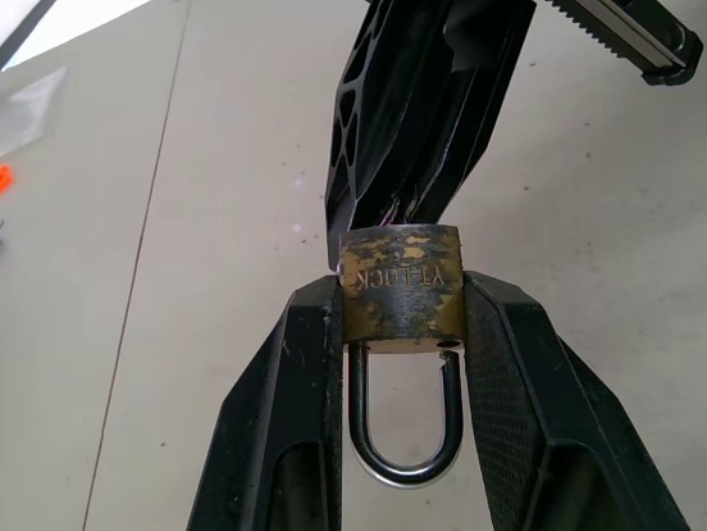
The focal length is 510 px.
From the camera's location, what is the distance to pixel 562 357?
67 millimetres

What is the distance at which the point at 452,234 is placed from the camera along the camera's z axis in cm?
9.7

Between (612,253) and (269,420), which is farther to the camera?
(612,253)

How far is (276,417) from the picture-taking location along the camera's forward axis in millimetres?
62

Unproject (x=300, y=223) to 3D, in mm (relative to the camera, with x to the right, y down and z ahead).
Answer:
(-26, -20, 247)

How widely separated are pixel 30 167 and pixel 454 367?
1.484 ft

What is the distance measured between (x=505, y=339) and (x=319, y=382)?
2.7cm

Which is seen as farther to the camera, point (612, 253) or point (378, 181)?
point (612, 253)

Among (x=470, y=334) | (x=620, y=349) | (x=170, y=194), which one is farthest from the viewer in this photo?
(x=170, y=194)

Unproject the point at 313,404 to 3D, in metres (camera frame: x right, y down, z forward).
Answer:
(-0.005, 0.017, 0.063)

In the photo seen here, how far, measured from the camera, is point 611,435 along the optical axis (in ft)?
0.198

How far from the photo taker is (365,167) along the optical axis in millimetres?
104

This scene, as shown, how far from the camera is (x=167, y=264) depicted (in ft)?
0.915

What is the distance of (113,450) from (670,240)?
24.1 centimetres

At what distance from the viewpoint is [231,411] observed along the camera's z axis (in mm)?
66

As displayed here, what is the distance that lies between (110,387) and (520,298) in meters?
0.226

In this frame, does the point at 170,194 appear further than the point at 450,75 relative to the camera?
Yes

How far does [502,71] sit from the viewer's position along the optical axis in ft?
0.352

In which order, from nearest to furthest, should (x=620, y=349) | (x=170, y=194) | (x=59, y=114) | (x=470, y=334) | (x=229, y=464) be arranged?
(x=229, y=464) → (x=470, y=334) → (x=620, y=349) → (x=170, y=194) → (x=59, y=114)

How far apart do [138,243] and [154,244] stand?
0.015m

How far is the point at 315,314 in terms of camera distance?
78 mm

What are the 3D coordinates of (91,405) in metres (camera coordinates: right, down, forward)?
(-0.125, 0.067, 0.242)
